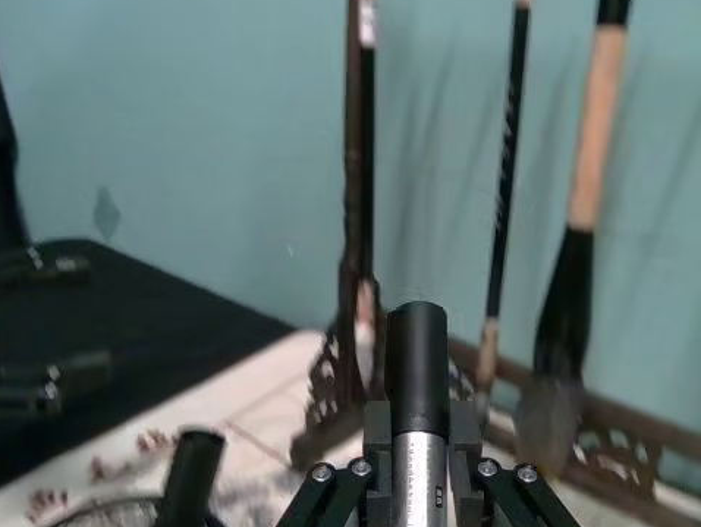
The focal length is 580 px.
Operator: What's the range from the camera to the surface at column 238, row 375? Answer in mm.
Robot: 424 millimetres
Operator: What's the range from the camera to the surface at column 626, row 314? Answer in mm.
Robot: 315 millimetres
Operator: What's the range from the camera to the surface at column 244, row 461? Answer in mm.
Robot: 345 millimetres
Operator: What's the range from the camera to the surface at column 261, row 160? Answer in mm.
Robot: 494 millimetres
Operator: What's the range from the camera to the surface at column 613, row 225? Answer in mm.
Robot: 301 millimetres
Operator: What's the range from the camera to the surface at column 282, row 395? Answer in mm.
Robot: 402 millimetres
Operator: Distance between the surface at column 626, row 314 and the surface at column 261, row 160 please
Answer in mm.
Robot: 314 millimetres
